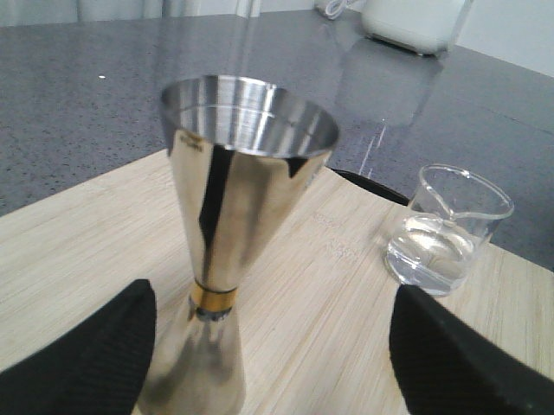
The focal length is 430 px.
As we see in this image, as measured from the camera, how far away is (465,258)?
0.244 meters

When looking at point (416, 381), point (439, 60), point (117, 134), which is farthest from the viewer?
point (439, 60)

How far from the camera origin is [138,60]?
494mm

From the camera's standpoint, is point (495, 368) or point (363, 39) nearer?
point (495, 368)

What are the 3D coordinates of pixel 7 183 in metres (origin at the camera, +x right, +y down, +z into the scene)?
(-0.160, -0.004, 0.255)

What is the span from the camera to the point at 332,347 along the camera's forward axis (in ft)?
0.688

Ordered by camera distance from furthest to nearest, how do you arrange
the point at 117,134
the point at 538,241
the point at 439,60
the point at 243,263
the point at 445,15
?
the point at 439,60, the point at 445,15, the point at 538,241, the point at 117,134, the point at 243,263

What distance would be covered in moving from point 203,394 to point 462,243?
160mm

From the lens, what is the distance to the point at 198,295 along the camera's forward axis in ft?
0.441

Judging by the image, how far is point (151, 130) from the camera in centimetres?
35.8

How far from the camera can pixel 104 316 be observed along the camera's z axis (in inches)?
3.54

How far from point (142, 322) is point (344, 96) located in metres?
0.514

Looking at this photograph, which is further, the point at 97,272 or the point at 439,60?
the point at 439,60

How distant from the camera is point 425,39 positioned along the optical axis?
0.897m

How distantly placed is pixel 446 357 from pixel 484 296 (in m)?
0.213

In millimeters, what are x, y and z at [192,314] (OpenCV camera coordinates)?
(-28, 40, 140)

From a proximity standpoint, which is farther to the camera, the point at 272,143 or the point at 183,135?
the point at 272,143

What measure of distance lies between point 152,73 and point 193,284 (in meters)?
0.387

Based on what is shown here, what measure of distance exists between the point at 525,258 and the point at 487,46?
0.967m

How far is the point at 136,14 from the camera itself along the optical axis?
658 mm

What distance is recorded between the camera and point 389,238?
294mm

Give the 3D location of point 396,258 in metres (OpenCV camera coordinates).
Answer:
(0.073, 0.042, 0.262)

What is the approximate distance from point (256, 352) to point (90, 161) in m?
0.183
